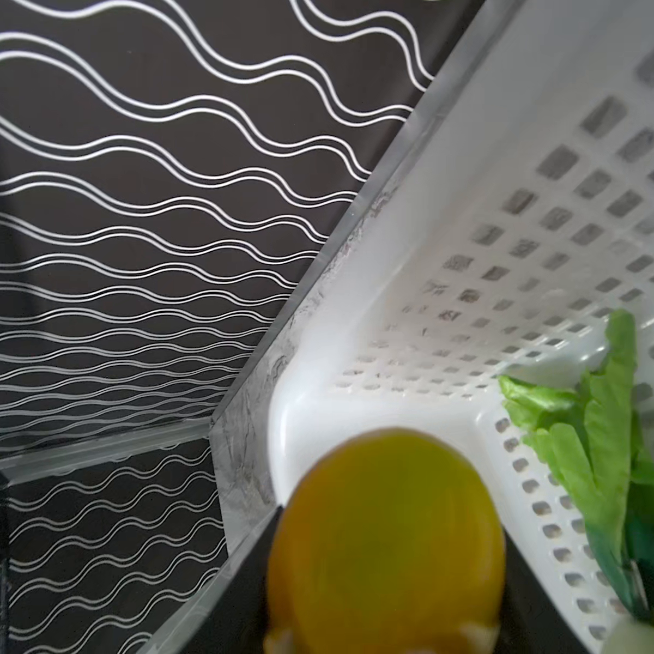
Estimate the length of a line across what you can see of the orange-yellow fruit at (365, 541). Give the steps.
Real size ≈ 4.3 cm
Edges: (273, 541), (503, 541)
Apparent size = 503 − 273 = 230 px
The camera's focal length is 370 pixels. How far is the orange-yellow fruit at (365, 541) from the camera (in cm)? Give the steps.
Distance from the camera = focal length × real size / apparent size = 370 × 4.3 / 230 = 6.9 cm
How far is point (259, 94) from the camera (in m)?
0.226
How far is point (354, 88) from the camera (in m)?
0.240
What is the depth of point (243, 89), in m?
0.220
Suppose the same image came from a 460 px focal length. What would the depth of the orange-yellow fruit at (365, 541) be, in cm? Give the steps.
Distance from the camera = focal length × real size / apparent size = 460 × 4.3 / 230 = 8.6 cm
